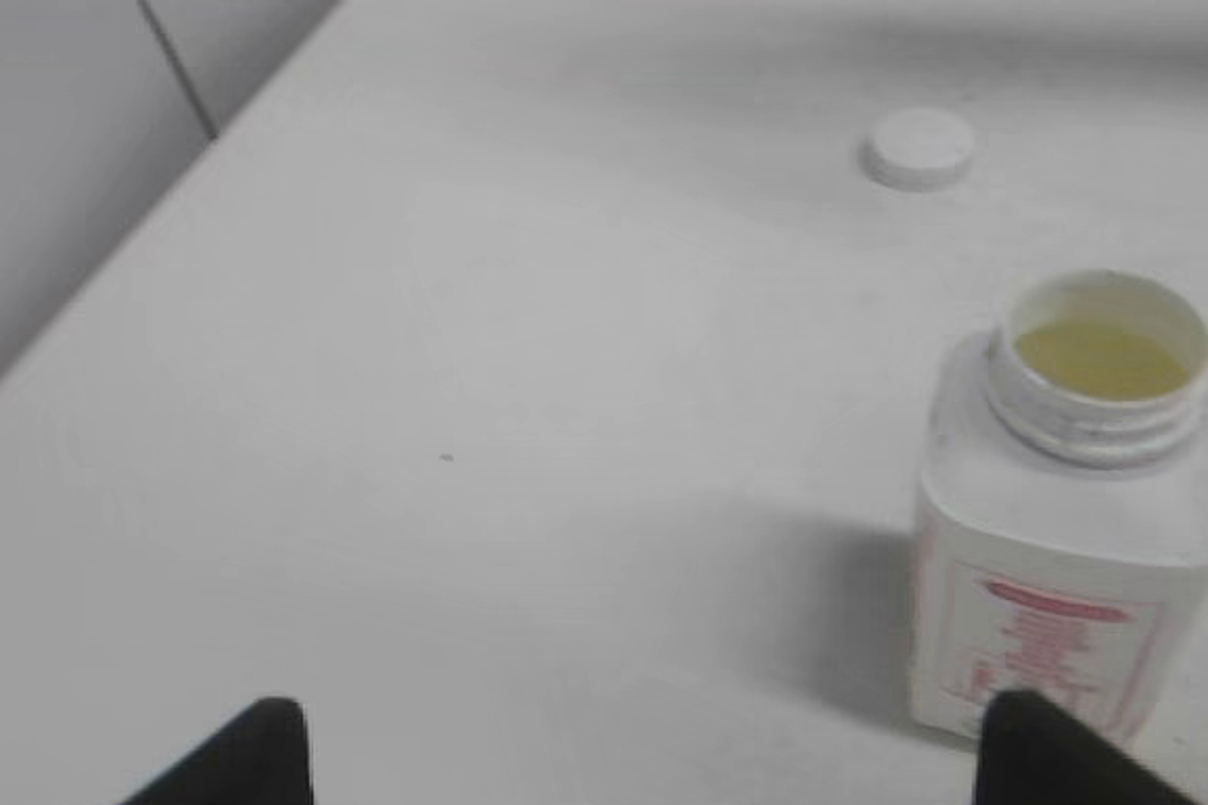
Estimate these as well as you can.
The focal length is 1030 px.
breadth of the white cap at <920, 147>: 4.2 centimetres
distance from camera to the bottle at <1073, 486>: 19.5 centimetres
lens-to-white cap at <920, 147> distance: 41.9 centimetres
